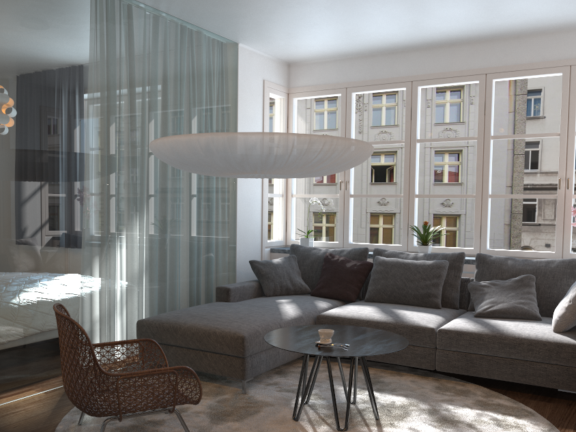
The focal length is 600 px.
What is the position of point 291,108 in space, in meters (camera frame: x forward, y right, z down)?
(6.59, 0.03, -1.15)

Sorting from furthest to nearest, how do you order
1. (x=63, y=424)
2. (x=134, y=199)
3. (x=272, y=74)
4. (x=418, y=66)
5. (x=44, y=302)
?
(x=272, y=74)
(x=418, y=66)
(x=134, y=199)
(x=44, y=302)
(x=63, y=424)

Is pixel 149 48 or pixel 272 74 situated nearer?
pixel 149 48

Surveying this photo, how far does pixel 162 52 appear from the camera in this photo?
488 centimetres

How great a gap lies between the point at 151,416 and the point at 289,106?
4014mm

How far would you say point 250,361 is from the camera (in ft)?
13.0

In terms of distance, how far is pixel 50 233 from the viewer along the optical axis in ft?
13.0

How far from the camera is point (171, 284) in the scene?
5.00 metres

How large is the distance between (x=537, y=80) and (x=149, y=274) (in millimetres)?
59178

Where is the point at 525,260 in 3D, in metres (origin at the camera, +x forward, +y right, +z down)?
(4.88, 1.90, 0.36)

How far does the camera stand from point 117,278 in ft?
14.6

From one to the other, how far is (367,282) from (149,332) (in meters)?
2.15

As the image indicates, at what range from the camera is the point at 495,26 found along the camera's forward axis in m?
5.23

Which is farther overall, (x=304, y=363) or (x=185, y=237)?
(x=185, y=237)

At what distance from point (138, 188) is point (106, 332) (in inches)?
44.3

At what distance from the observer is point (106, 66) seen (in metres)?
4.37

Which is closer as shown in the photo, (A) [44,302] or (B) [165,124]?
(A) [44,302]

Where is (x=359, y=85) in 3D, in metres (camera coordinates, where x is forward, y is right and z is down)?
(6.19, 0.72, -1.31)

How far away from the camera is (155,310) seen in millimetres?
4831

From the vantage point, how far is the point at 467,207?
59.6 meters

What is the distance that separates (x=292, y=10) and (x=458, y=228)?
5766cm

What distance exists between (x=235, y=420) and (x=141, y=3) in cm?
317

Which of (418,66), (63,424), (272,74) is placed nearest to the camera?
(63,424)
